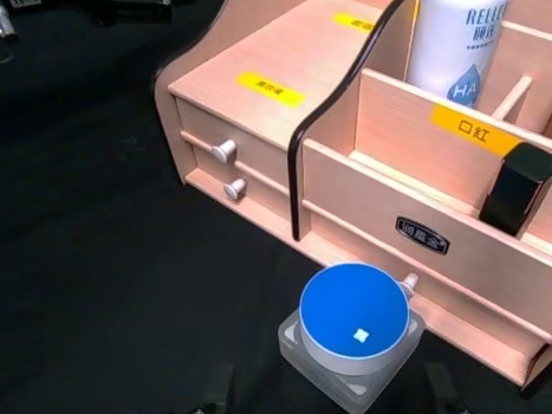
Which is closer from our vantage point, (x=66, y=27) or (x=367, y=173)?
(x=367, y=173)

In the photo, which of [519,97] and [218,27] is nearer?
[519,97]

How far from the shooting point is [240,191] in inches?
12.89

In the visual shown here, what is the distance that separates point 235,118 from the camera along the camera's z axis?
11.14 inches

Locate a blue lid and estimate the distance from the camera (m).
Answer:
[356,321], 0.228 m

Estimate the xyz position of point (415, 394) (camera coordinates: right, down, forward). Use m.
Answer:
(0.077, 0.103, 0.246)

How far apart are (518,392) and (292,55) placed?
0.254 m

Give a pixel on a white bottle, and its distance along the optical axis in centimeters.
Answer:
(462, 18), 22.3 centimeters

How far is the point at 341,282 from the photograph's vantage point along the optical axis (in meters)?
0.245

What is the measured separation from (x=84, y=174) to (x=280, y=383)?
0.234 meters

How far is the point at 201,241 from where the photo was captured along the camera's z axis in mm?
327

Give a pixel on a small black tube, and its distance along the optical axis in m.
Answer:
(518, 186), 0.190 m

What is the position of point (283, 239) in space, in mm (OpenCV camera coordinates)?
(5, 23, 320)

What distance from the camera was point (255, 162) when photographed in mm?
300

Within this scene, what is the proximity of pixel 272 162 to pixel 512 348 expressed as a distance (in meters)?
0.177

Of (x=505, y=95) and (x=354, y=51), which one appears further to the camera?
(x=354, y=51)

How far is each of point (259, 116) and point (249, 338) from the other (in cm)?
13.3

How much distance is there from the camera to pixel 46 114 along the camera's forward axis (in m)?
0.438

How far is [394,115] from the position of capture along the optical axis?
0.894 ft

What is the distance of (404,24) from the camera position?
0.286 meters
